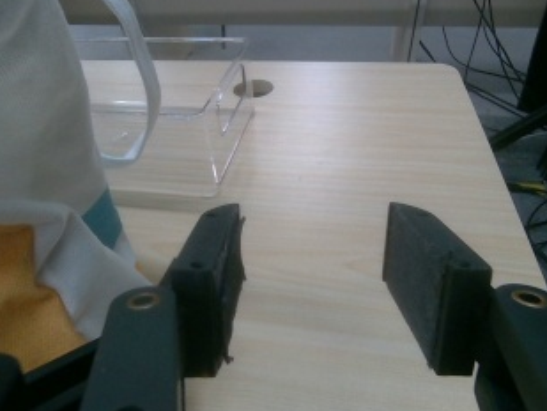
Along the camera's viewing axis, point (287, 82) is 19 inches out.
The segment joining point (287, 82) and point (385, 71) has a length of 5 inches.
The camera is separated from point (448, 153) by 14 inches.
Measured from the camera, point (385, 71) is 19 inches away.
